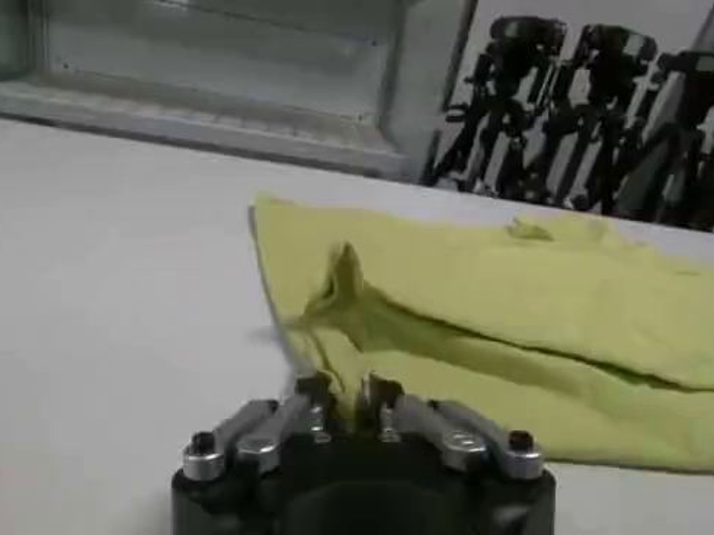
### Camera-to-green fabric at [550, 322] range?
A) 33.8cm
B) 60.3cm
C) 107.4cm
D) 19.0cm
A) 33.8cm

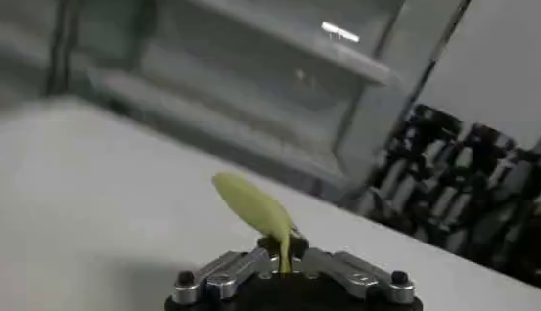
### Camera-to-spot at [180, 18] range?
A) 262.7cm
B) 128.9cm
B) 128.9cm

